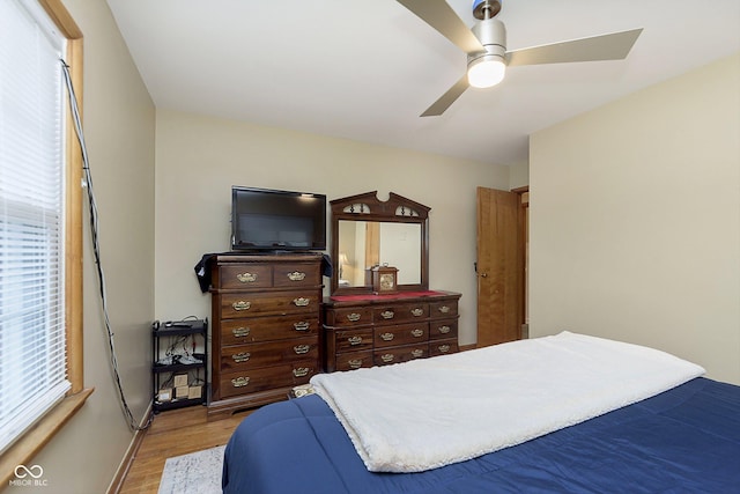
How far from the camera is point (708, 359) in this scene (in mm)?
2109

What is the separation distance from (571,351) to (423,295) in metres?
1.72

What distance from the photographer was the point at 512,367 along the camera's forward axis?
5.08 ft

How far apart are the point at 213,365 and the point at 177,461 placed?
655 millimetres

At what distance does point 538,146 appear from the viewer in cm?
329

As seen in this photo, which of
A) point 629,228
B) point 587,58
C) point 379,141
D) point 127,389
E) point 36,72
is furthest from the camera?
point 379,141

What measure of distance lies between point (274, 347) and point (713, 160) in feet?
11.2

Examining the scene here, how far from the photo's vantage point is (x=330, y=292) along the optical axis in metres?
3.35

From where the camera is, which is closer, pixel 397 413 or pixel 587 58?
pixel 397 413

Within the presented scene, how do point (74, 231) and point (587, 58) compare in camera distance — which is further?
point (587, 58)

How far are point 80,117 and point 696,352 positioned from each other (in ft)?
12.2

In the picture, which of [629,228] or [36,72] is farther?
[629,228]

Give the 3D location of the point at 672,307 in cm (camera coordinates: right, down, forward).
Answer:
(221, 44, 229)

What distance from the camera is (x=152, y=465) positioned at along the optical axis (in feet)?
6.30

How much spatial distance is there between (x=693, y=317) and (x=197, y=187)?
4.03 metres

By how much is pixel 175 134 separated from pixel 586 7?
122 inches

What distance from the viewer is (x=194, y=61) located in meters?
2.09

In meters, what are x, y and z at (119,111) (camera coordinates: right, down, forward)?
(-1.41, -0.76, 1.76)

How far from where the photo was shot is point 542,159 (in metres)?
3.24

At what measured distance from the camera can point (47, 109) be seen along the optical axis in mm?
1086

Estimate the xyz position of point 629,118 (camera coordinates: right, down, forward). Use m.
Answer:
(2.10, -1.04, 2.54)

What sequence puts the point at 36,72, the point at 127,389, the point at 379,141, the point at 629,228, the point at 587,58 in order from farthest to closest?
the point at 379,141 → the point at 629,228 → the point at 127,389 → the point at 587,58 → the point at 36,72

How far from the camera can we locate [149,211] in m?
2.53
